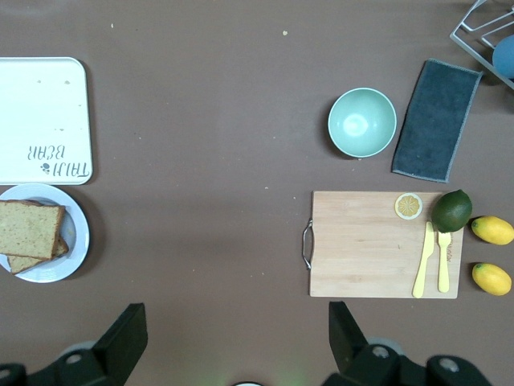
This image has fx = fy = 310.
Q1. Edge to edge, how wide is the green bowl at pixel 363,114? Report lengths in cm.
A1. About 13.0 centimetres across.

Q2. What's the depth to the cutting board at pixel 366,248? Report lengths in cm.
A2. About 67.4 centimetres from the camera.

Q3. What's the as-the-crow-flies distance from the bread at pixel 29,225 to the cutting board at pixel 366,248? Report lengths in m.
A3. They're about 0.706 metres apart.

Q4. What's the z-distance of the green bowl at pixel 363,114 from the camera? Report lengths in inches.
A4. 25.1 inches.

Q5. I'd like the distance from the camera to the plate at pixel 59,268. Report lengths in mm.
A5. Depth: 677 millimetres.

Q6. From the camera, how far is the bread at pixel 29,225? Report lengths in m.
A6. I'd estimate 0.628 metres.

